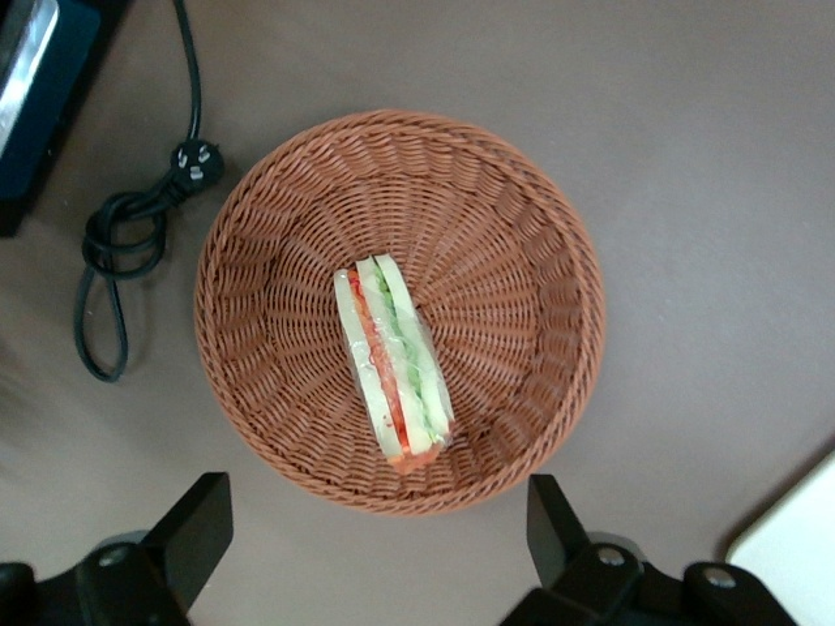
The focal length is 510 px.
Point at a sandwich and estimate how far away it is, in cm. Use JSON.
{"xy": [401, 384], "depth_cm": 31.6}
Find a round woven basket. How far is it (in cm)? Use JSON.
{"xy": [488, 244], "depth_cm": 37.7}
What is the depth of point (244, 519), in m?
0.47
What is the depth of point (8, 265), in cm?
43.1
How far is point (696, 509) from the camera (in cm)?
42.6
